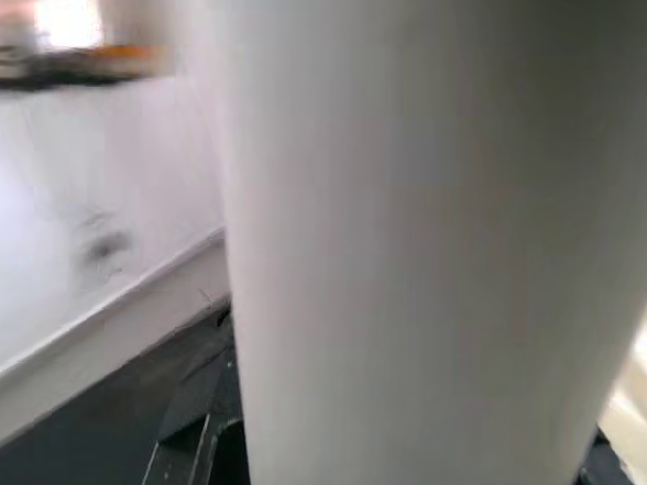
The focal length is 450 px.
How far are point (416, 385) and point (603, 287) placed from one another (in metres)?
0.02

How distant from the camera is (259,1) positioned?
0.139 ft

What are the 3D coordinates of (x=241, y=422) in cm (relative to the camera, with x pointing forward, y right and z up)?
(6.3, -1.2, -2.5)

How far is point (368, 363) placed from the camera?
0.05 m

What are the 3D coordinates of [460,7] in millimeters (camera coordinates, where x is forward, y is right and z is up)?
(37, 11, 20)

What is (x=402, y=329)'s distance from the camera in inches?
1.87

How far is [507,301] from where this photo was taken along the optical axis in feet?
0.15

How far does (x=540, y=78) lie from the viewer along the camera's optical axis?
0.04 meters

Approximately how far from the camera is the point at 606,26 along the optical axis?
0.123 feet

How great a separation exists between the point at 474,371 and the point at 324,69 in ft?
0.12

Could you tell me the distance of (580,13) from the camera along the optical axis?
37 mm

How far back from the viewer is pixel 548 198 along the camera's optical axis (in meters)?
0.04

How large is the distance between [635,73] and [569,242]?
0.02 m

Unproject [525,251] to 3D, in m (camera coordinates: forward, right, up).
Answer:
(0.044, 0.020, -0.001)

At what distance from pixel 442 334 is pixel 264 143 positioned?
2.8 cm

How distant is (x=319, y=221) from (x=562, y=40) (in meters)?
0.03

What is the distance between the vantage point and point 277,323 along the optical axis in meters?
0.05
